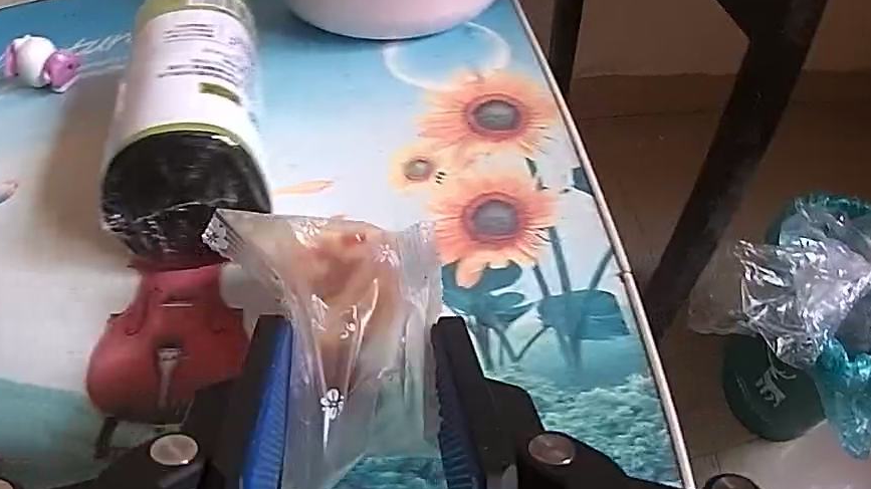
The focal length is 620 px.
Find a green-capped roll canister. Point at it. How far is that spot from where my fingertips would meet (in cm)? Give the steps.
Where the fingertips would meet: pixel (362, 341), depth ≈ 12.9 cm
Green-capped roll canister: pixel (185, 142), depth ≈ 14.0 cm
Forward = object depth - fingertip depth = 14.0 - 12.9 = 1.1 cm
Right of the fingertips ≈ -4.1 cm
Down from the fingertips ≈ -4.4 cm
Total distance = sqrt(forward^2 + right^2 + down^2) = sqrt(1.1^2 + (-4.1)^2 + (-4.4)^2) = 6.1 cm
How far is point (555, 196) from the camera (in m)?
0.18
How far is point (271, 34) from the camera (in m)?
0.26
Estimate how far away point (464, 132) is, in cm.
20.1
